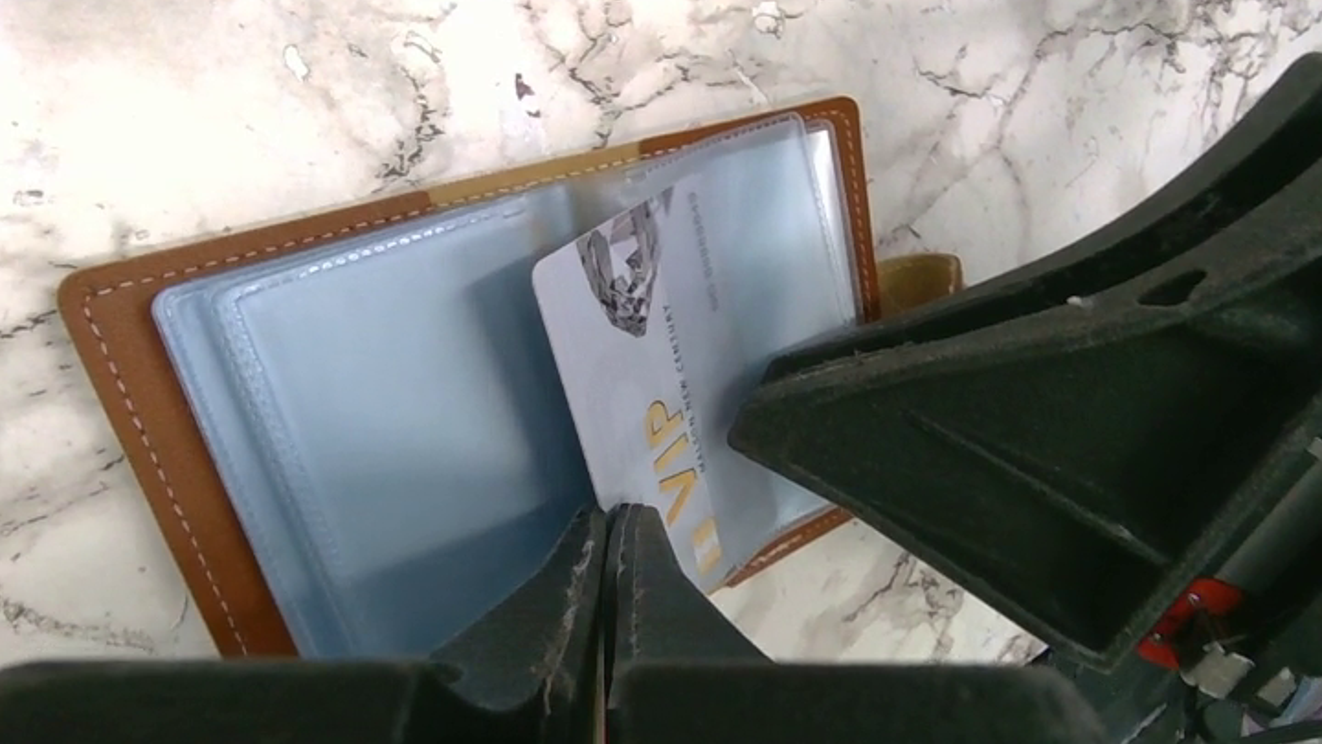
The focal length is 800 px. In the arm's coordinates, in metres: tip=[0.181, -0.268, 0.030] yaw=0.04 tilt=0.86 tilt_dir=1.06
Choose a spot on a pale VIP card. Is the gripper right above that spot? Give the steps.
Pale VIP card: at (625, 285)
Where the gripper would land: (567, 497)
Error right in the image ≈ 0.005 m
Error up in the image ≈ 0.044 m
Image right, in the arm's axes = (cos(yaw), sin(yaw)) = (cos(0.04), sin(0.04)) = (0.999, 0.040)
Image up, in the arm's axes = (-sin(yaw), cos(yaw)) = (-0.040, 0.999)
Move = error right × image right + error up × image up = 0.005 × (0.999, 0.040) + 0.044 × (-0.040, 0.999) = (0.003, 0.044) m
Target = tip + move = (0.181, -0.268) + (0.003, 0.044) = (0.184, -0.224) m
Distance to move = √(0.003² + 0.044²) = 0.044 m
Lined up (within 0.02 m)? 0.044 ≥ 0.02, so no
